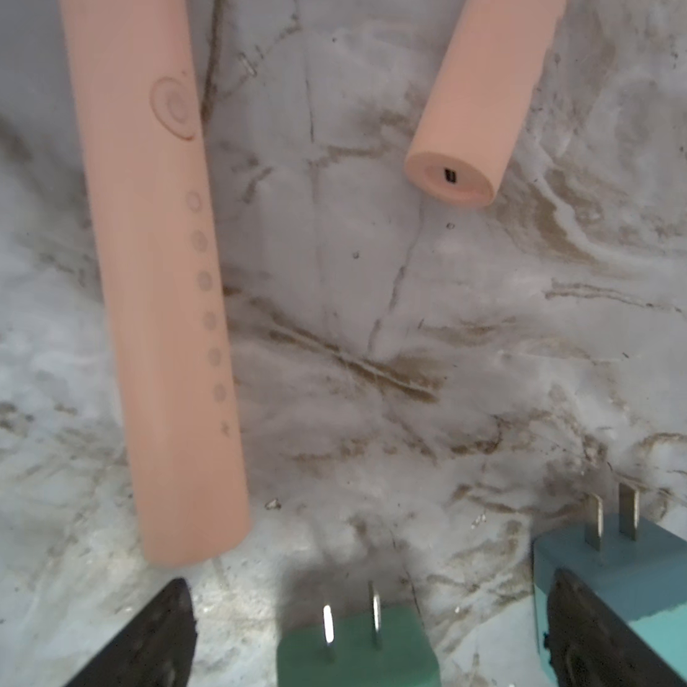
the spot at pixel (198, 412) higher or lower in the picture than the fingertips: Higher.
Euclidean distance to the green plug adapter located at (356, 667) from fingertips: 2.5 centimeters.
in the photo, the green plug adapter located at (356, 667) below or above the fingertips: Below.
